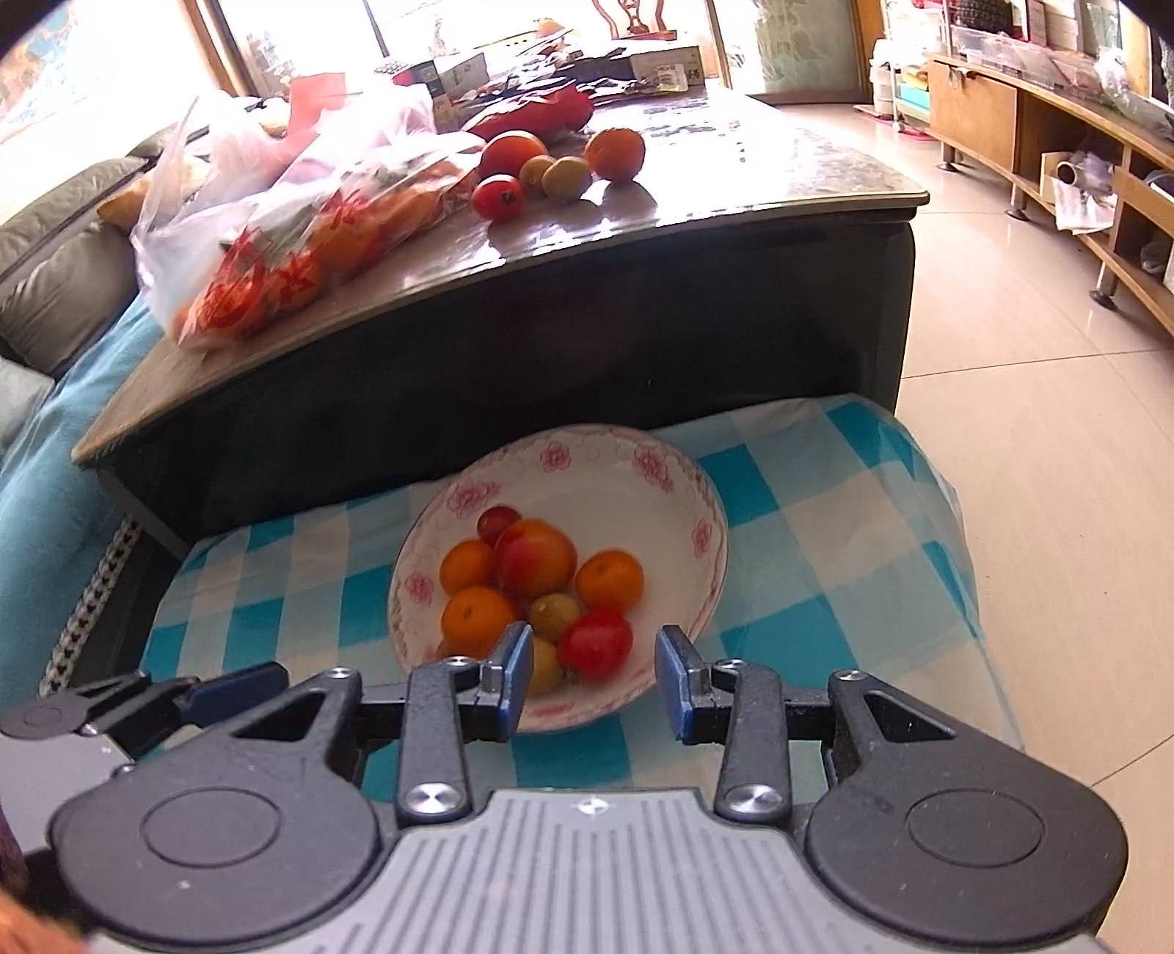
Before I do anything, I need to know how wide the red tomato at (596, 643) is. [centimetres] Roughly 2.9cm.
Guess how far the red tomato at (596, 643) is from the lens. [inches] Maybe 9.2in.
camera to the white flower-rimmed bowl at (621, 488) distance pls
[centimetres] I'd estimate 31.3cm.
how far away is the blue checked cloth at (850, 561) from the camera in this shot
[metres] Roughly 0.252m.
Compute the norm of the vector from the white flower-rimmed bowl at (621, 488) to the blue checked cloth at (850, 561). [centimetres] Estimated: 13.3cm.
